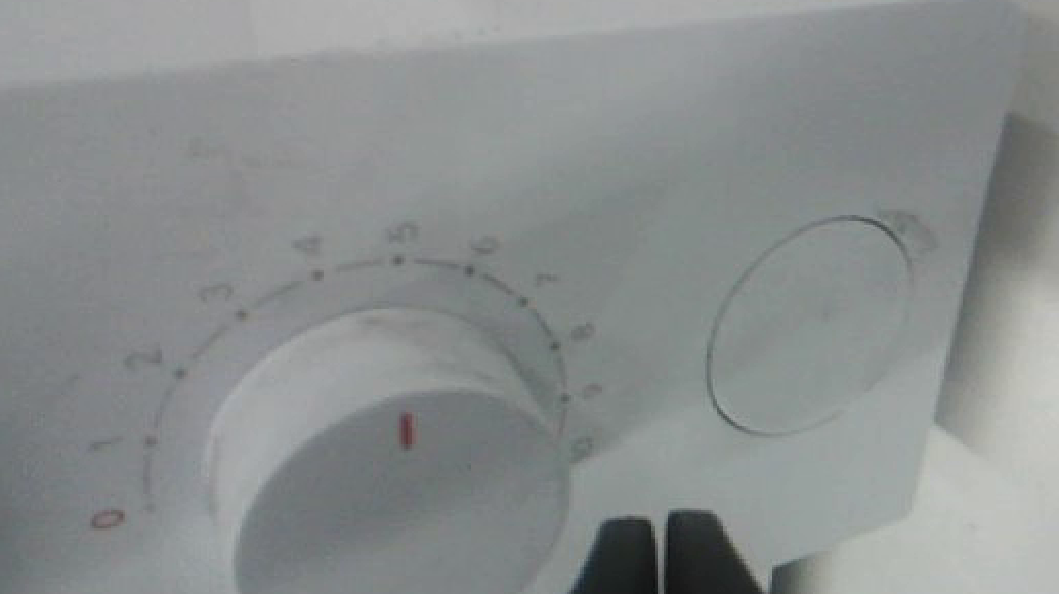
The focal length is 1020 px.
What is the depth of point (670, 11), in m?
0.118
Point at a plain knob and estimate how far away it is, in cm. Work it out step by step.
Position in the image: (404, 506)
Endpoints: (224, 533), (553, 433)
Size in the image = sqrt((553 - 224)^2 + (533 - 433)^2) = 344 px
Real size: about 3.3 cm
Distance from the camera = focal length * real size / size in the image = 1020 * 3.3 / 344 = 9.8 cm
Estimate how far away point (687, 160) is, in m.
0.119
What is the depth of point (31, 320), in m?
0.093
